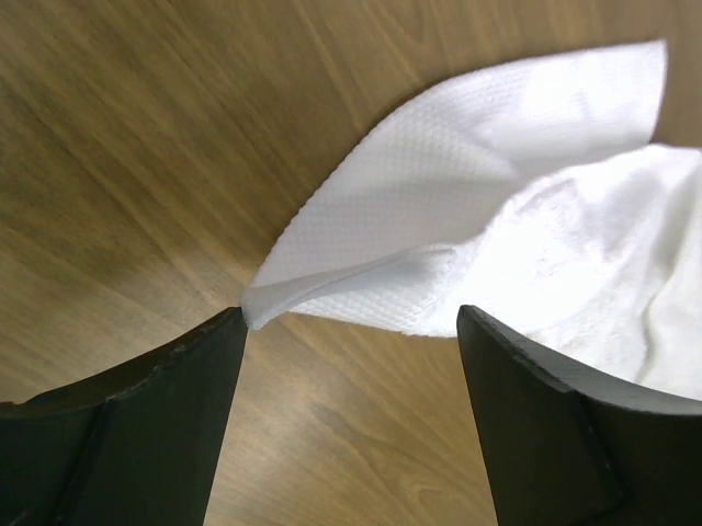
- measured depth of pixel x=102, y=72: 14.7 cm.
- proximity winner pixel x=64, y=38 vs pixel x=161, y=313: Pixel x=64, y=38.
- pixel x=364, y=55 depth estimate: 19.6 cm.
- pixel x=59, y=70 z-depth: 14.1 cm.
- range to pixel x=242, y=182: 18.2 cm.
